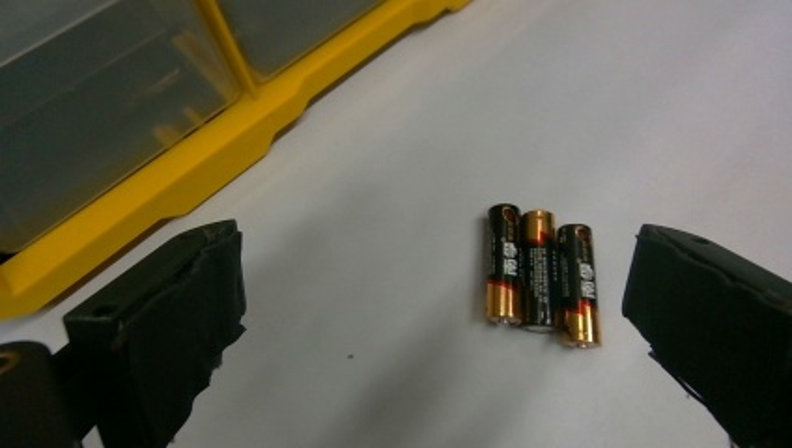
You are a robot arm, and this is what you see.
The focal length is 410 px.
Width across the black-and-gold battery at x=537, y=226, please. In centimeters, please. 1.2 cm.
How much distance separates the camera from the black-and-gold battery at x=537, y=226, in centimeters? 16.8 cm.
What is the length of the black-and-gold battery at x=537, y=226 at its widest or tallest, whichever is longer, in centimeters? 5.0 cm.
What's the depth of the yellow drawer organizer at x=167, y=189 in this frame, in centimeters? 17.1 cm.
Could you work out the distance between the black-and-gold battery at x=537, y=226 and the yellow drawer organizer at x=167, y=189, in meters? 0.156 m.
